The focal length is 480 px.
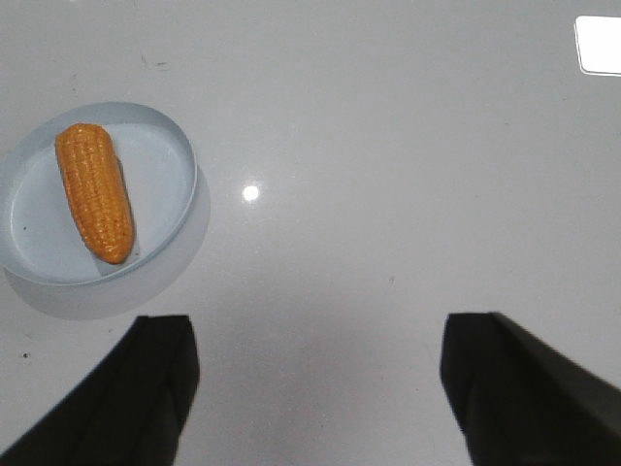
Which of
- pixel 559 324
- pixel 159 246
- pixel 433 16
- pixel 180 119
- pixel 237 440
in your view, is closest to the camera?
pixel 237 440

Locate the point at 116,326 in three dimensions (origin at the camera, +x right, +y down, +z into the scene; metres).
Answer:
(-0.149, 0.082, 0.377)

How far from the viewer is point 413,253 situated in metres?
0.390

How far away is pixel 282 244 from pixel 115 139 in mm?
198

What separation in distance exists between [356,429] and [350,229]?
0.154 m

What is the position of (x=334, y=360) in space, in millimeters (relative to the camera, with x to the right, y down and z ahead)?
(20, 103, 356)

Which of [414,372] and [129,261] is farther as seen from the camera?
[129,261]

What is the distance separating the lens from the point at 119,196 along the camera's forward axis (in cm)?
39.6

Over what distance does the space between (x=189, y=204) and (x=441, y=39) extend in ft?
1.008

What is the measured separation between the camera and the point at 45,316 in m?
0.384

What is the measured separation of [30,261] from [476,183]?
1.263 ft

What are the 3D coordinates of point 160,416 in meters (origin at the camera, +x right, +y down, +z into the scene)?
(-0.026, 0.035, 0.087)

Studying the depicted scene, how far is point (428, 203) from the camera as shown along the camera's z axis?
409 mm

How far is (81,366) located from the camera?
0.365 meters

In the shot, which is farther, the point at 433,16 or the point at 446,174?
the point at 433,16

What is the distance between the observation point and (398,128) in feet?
1.464

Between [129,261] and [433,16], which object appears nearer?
[129,261]

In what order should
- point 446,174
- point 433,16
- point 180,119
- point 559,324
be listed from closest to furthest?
point 559,324 < point 446,174 < point 180,119 < point 433,16

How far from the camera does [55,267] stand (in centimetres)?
40.1

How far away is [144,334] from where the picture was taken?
10.1 centimetres

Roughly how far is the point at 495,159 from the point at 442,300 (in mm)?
142

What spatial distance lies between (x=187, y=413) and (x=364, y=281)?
0.286 metres

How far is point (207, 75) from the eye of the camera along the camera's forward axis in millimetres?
491
